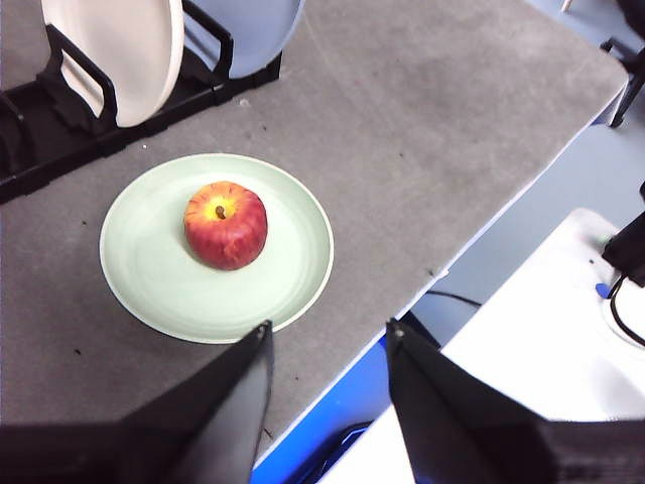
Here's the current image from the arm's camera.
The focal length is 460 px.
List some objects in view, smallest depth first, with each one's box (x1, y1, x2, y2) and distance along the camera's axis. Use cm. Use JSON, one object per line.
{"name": "red apple", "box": [183, 182, 267, 270], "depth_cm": 36.1}
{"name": "light green plate", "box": [100, 154, 334, 343], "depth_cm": 39.7}
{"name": "white plate", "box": [42, 0, 183, 127], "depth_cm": 42.2}
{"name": "black dish rack", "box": [0, 0, 281, 204], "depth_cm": 44.6}
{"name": "white plate", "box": [184, 0, 304, 79], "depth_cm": 49.2}

